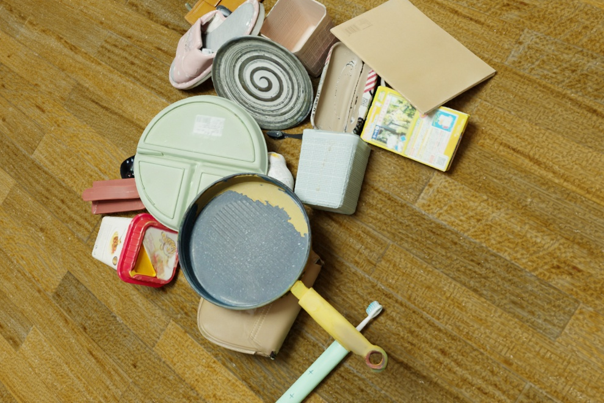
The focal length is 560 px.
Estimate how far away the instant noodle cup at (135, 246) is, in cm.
96.5
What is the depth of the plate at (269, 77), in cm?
91.8
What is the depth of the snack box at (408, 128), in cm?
83.3
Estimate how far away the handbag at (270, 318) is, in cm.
85.9
